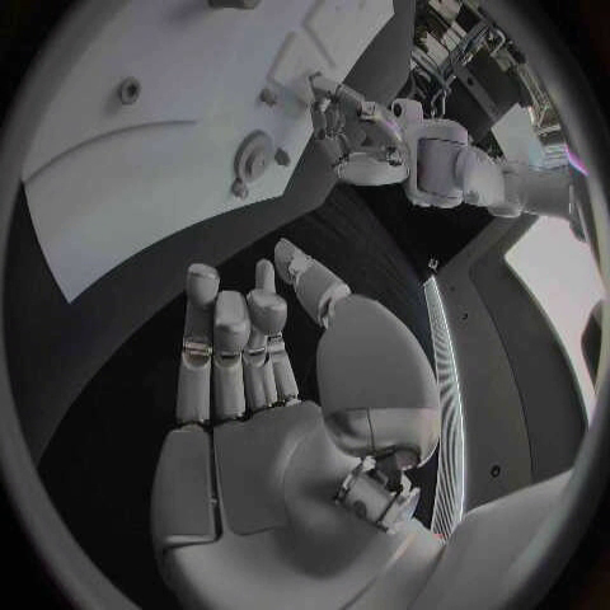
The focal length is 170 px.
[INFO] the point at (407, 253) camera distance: 2.29 m
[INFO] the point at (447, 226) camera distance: 1.87 m
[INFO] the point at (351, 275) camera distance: 1.38 m
